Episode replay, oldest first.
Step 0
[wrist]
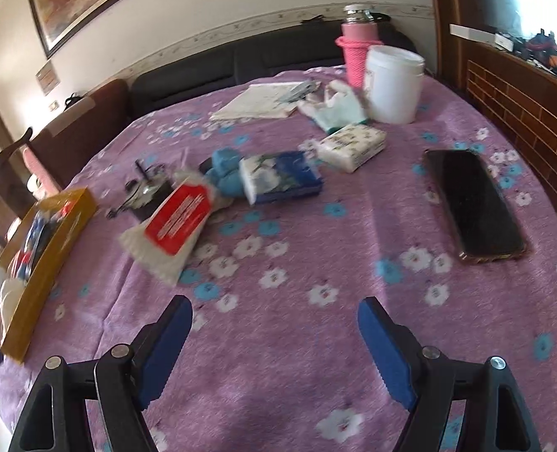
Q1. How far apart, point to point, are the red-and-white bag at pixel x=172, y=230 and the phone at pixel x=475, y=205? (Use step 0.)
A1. 0.294 m

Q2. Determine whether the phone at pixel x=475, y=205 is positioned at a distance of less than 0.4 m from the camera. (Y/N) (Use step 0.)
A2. Y

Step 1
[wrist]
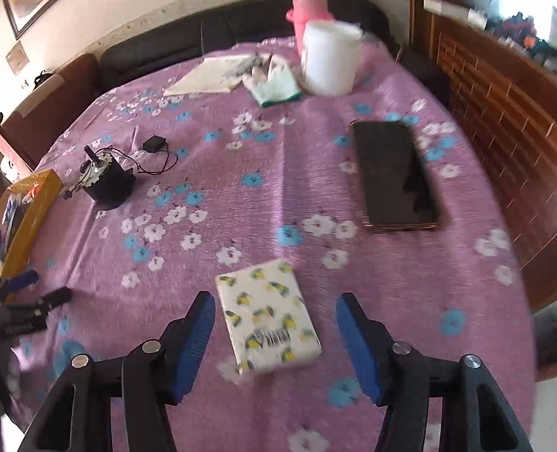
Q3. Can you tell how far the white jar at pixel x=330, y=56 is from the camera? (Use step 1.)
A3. 0.304 m

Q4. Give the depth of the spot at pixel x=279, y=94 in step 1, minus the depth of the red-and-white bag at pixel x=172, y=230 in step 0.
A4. 0.119 m

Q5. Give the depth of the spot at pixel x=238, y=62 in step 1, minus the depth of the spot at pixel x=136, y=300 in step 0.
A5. 0.287 m

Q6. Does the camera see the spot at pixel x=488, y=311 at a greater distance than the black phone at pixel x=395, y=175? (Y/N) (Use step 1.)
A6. N

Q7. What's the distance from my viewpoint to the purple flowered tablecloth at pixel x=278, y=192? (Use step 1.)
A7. 0.251 m

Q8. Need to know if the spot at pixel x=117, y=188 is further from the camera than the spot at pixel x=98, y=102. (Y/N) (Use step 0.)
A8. N

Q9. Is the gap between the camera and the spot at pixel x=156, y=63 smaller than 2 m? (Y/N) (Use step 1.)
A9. Y

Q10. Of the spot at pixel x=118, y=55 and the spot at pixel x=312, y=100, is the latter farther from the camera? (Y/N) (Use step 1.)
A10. N

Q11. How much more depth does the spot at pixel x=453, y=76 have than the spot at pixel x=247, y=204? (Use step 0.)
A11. 0.726 m

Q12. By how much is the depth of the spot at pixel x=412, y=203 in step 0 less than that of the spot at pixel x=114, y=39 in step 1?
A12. 0.983 m

